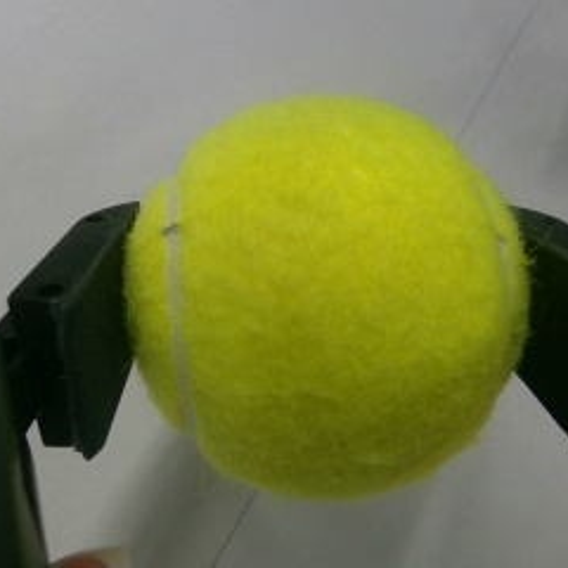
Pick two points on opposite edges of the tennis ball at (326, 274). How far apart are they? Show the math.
True size ≈ 5.1 cm
Opposite edges: (326, 98), (326, 495)
Size in pixels = 495 − 98 = 397 px
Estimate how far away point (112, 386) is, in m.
0.087
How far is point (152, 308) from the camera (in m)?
0.064
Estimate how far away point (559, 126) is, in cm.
21.9
